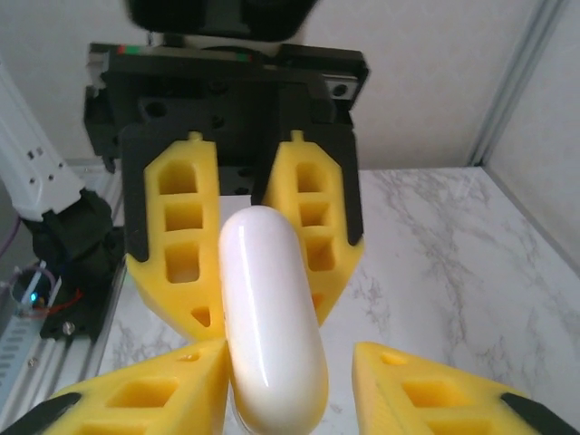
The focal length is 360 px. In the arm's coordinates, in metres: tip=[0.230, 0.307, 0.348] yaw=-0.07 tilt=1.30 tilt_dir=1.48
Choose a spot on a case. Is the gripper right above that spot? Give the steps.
Case: at (270, 308)
Going straight down, the gripper lands at: (291, 356)
Offset right in the picture ≈ -0.006 m
Offset up in the picture ≈ 0.004 m
Picture right, in the arm's axes = (cos(yaw), sin(yaw)) = (cos(-0.07), sin(-0.07)) = (0.998, -0.070)
Picture up, in the arm's axes = (-sin(yaw), cos(yaw)) = (0.070, 0.998)
Move = offset right · picture right + offset up · picture up = -0.006 · (0.998, -0.070) + 0.004 · (0.070, 0.998) = (-0.006, 0.004) m
Target = tip + move = (0.230, 0.307) + (-0.006, 0.004) = (0.224, 0.311) m
Distance to move = √((-0.006)² + 0.004²) = 0.007 m
Lined up (within 0.02 m)? 0.007 < 0.02, so yes
